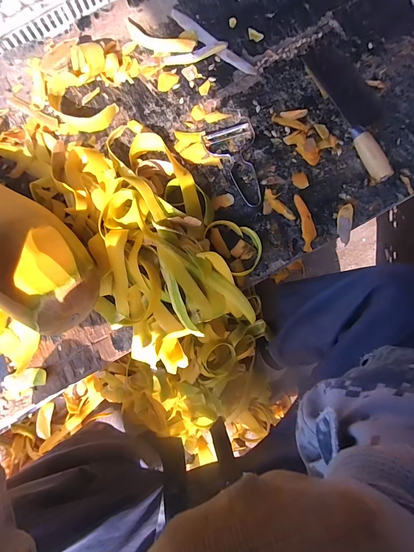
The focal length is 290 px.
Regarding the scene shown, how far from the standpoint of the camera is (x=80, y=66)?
1.704ft

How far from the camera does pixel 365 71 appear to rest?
53.7cm

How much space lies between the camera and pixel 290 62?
0.534 m

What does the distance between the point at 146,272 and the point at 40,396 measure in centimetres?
27.1

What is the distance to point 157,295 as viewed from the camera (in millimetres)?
426

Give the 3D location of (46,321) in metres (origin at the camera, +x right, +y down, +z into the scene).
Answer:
(-0.204, 0.058, 0.365)

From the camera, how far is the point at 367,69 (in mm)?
538

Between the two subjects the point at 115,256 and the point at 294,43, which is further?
the point at 294,43

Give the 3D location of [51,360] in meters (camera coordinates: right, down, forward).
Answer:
(-0.253, 0.137, 0.467)

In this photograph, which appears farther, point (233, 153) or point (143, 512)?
point (233, 153)

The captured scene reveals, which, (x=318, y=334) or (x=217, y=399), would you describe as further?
(x=217, y=399)

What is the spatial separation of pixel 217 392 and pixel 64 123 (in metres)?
0.615

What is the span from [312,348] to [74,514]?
41.9cm

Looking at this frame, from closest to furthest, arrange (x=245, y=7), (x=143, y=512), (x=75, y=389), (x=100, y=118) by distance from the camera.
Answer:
(x=143, y=512) < (x=100, y=118) < (x=245, y=7) < (x=75, y=389)

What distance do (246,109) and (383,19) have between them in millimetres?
355

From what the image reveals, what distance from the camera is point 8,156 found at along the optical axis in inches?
20.17

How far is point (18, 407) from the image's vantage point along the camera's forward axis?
46.3 centimetres

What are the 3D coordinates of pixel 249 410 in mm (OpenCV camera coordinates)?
(97, 305, 650)

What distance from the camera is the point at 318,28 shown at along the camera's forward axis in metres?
0.550

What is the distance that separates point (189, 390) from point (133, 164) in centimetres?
47.8

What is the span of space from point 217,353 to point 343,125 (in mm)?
505

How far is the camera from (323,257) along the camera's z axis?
777 mm

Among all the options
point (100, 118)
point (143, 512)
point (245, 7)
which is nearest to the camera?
point (143, 512)
